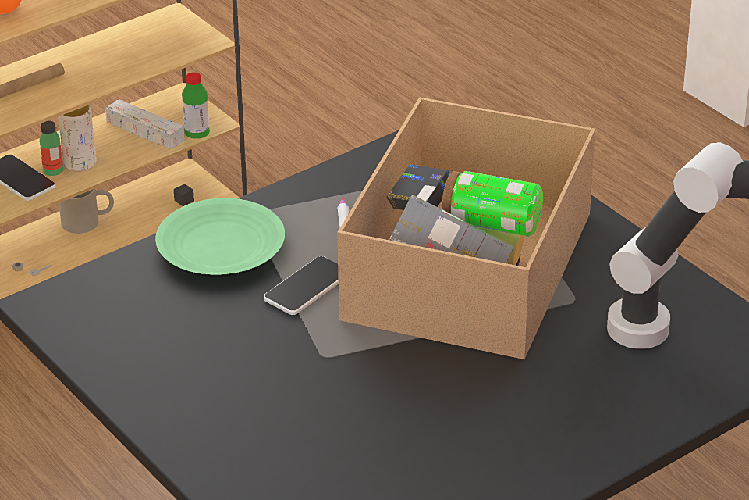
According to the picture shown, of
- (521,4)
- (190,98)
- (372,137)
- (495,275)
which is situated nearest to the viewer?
(495,275)

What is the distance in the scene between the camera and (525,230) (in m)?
3.217

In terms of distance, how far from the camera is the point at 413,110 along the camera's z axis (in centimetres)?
343.8

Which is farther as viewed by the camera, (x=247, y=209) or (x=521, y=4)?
(x=521, y=4)

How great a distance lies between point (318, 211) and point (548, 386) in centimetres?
57.4

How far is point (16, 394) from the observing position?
13.435 ft

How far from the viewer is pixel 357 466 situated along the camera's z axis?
300.1 centimetres

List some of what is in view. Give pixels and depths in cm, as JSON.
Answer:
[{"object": "plate", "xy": [220, 236], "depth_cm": 344.2}, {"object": "jar", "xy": [494, 202], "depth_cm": 321.4}]

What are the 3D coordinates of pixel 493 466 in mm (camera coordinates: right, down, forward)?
(170, 310, 2999)

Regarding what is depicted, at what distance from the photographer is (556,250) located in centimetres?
327.0

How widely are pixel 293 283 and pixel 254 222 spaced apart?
180 mm

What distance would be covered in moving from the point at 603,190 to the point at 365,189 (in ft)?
4.845

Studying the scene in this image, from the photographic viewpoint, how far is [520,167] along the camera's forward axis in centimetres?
347.8

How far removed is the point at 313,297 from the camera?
3303mm

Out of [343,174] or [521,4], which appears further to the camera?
[521,4]

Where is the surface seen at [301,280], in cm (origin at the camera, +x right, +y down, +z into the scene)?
(-11.6, 4.9, 333.7)

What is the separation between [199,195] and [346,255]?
1.477 meters

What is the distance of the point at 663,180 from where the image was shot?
4669 millimetres
